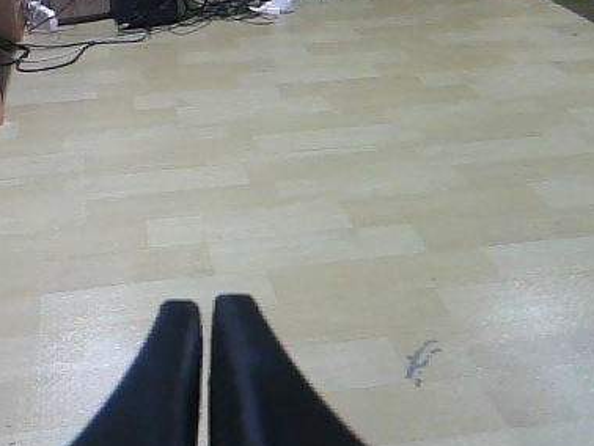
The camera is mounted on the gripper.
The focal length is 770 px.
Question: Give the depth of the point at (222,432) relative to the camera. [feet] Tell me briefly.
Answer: Depth: 0.3 feet.

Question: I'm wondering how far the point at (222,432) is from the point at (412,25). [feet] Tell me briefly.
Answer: approx 10.2 feet

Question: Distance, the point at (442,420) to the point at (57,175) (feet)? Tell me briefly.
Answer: I'd say 3.8 feet.

